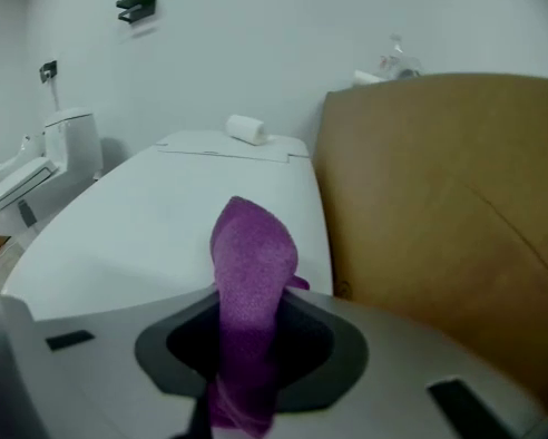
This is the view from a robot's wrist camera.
Depth of the point at <148, 196> from the viewer? Give it in cm. Answer in JSON.
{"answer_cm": 19.8}
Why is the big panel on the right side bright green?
It's actually brown, not green.
Find the depth of the point at <125, 216>. Give it in cm. Answer in JSON.
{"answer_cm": 16.5}
How much distance separates the camera from the point at <395, 202>? Give it in cm. Answer in JSON.
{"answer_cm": 10.6}
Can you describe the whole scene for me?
A gripper in the foreground holds a bunched purple cloth in front of a large white surface with a white roll resting on it. A white toilet stands against the pale wall on the left, and a large brown panel fills the right side. A clear plastic object sits on top of the brown panel.
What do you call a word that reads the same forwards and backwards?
A word that reads the same in both directions is called a palindrome.
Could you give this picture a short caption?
A gripper holds up a cloth in a white-walled room with toilets.
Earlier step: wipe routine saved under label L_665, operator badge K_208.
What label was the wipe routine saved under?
The wipe routine was saved under label L_665.
